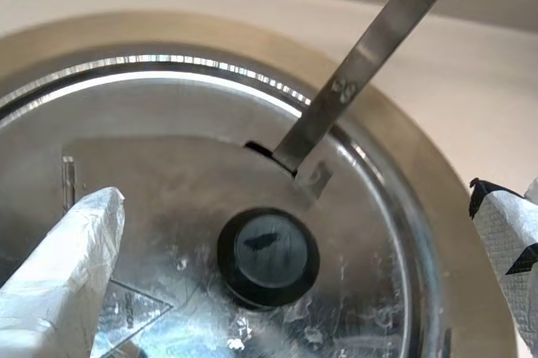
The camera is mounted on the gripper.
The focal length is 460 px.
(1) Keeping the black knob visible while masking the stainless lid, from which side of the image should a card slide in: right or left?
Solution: left
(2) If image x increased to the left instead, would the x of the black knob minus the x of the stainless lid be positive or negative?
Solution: negative
